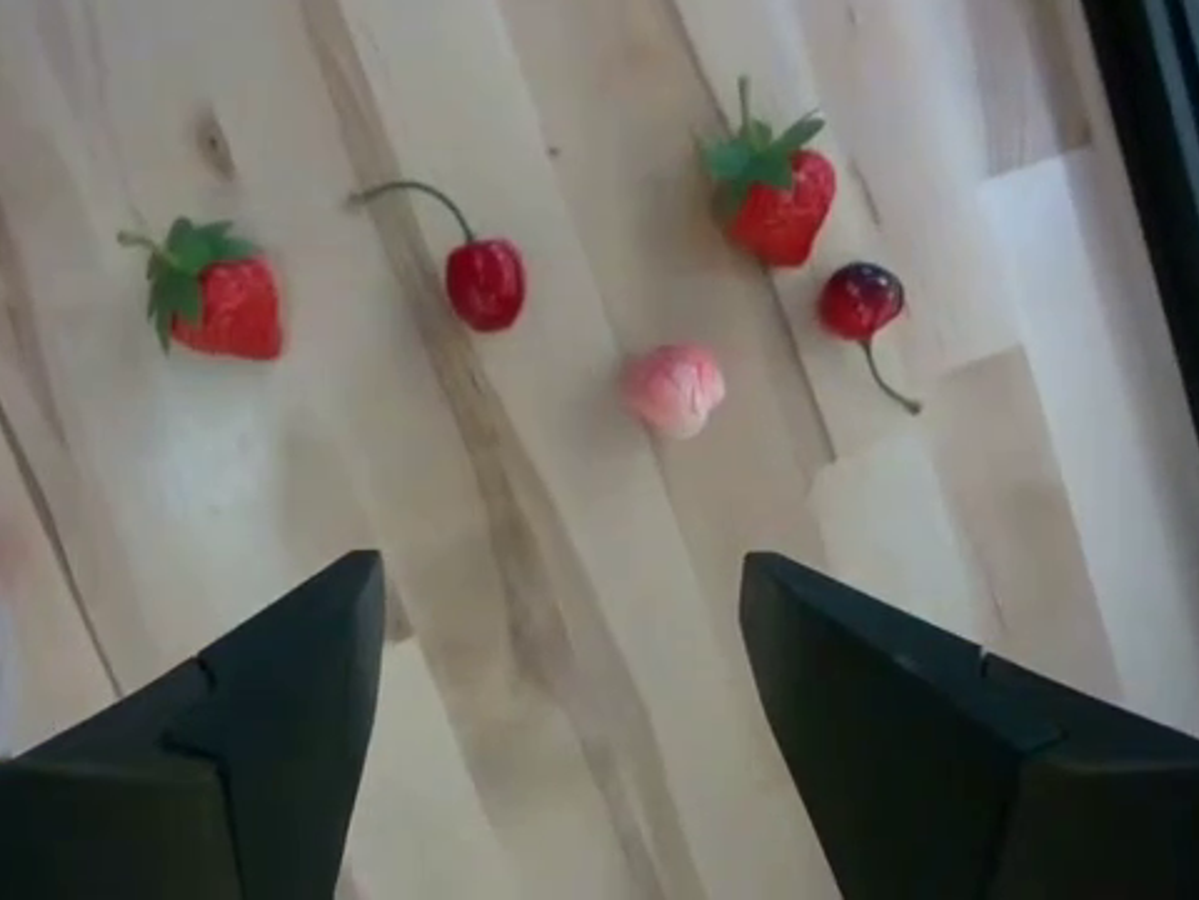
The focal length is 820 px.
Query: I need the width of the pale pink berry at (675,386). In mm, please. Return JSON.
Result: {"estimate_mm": 31}
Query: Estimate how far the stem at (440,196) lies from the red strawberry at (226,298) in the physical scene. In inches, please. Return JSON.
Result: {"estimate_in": 2.7}
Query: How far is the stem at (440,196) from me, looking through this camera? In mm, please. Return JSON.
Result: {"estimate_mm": 236}
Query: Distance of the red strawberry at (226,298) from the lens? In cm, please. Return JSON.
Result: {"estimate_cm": 20.7}
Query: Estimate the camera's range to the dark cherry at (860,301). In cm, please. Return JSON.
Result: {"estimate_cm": 24.2}
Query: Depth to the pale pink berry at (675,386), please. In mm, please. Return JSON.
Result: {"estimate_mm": 230}
